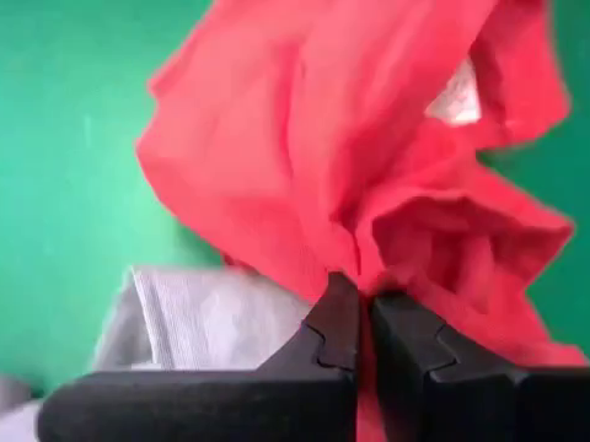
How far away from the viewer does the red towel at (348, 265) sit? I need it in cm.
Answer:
Close to 10.6 cm.
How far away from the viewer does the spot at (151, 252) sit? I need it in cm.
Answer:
Close to 17.1 cm.
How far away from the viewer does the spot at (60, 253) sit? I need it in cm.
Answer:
Close to 16.9 cm.
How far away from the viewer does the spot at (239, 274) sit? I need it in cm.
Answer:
Close to 14.6 cm.
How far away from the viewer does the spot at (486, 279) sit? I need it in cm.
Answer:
Close to 13.2 cm.
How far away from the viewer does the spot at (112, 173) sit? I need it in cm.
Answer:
Close to 18.7 cm.
